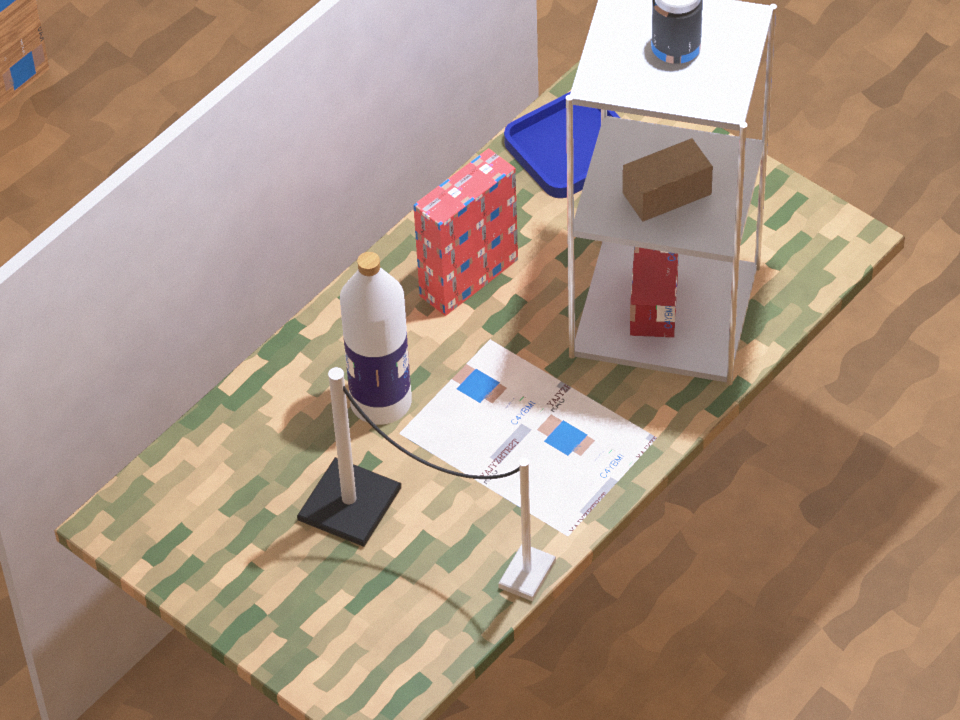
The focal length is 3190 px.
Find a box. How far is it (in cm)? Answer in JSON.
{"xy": [466, 231], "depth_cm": 453.7}
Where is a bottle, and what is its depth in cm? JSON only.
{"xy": [376, 342], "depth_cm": 437.0}
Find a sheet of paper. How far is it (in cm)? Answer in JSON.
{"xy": [534, 426], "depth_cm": 450.7}
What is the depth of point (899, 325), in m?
5.46
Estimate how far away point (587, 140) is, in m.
4.83
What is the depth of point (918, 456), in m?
5.29
